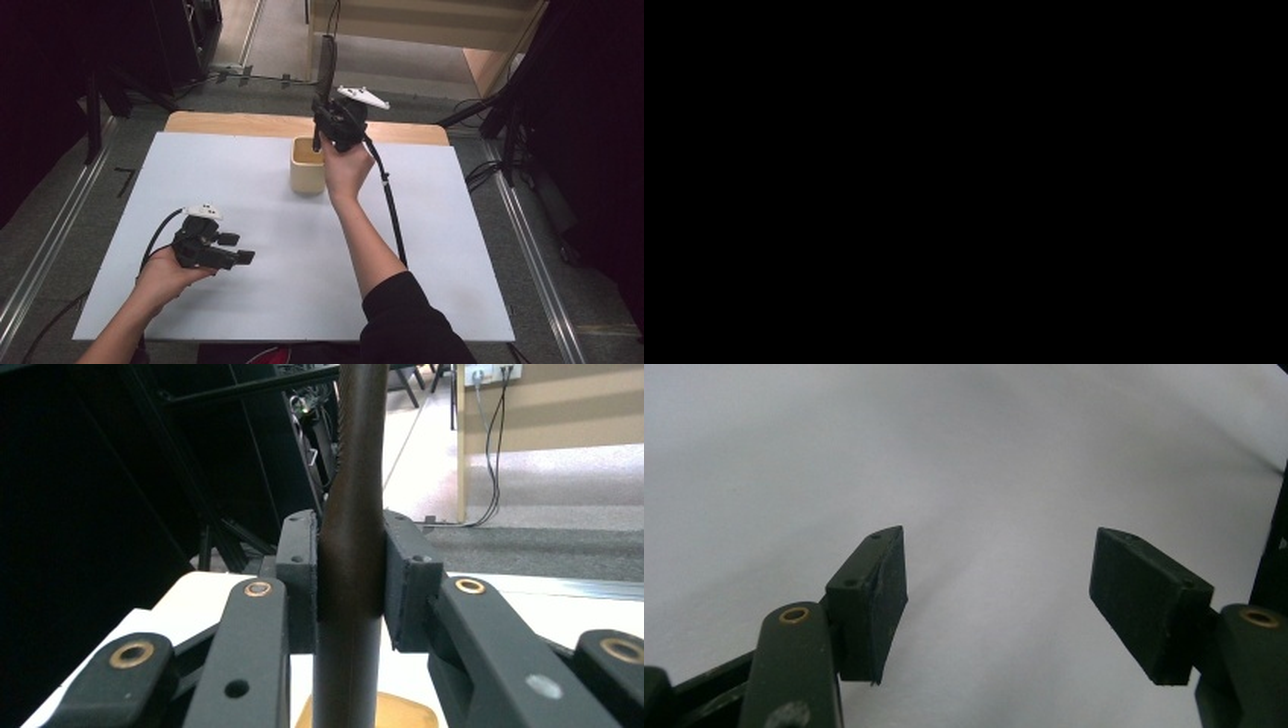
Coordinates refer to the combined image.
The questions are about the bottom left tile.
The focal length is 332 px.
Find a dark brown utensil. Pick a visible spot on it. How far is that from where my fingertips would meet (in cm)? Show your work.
Where the fingertips would meet: at (347, 564), depth ≈ 11.2 cm
Dark brown utensil: at (353, 552), depth ≈ 9.2 cm
Ahead = object depth − fingertip depth = 9.2 − 11.2 = -2.0 cm
Right of the fingertips ≈ 0.0 cm
Down from the fingertips ≈ -0.5 cm
Total distance = √(ahead² + right² + down²) = √((-2.0)² + 0.0² + (-0.5)²) = 2.1 cm
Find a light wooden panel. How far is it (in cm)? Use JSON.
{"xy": [561, 402], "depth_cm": 105.7}
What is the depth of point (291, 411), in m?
1.301
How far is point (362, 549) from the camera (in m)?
0.092
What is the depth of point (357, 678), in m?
0.098
